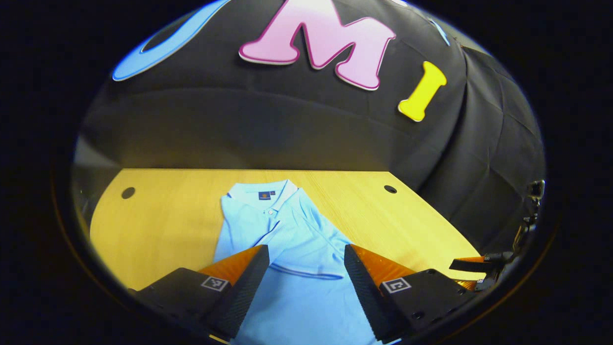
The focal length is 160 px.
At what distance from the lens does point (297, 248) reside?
225 mm

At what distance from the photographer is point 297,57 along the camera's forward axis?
0.235m

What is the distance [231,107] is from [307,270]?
0.359 meters

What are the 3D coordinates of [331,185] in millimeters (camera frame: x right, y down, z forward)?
(71, 42, 443)

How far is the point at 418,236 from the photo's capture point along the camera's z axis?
29.3cm

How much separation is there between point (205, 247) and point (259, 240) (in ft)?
0.311

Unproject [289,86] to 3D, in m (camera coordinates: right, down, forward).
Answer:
(-0.036, -0.200, 0.283)

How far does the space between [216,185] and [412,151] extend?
0.705 metres

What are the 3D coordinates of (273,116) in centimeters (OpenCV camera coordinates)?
(-7.3, -14.0, 32.6)

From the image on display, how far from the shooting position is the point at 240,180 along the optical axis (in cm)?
37.9

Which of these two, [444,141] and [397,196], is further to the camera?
[444,141]

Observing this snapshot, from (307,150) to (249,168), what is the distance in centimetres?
17.1

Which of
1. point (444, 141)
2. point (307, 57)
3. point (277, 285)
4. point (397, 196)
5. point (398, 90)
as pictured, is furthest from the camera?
point (444, 141)

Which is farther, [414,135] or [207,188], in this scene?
[414,135]

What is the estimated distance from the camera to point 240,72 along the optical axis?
0.224 meters

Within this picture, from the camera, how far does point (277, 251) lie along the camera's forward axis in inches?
8.30

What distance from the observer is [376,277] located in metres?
0.072

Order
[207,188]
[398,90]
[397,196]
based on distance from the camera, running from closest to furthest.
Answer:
[207,188] < [398,90] < [397,196]

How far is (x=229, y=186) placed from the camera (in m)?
0.347

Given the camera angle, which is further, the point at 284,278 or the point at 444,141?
the point at 444,141

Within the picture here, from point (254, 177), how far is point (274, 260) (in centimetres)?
26.4

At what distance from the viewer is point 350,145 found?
46.0 cm

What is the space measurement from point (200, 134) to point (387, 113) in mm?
508
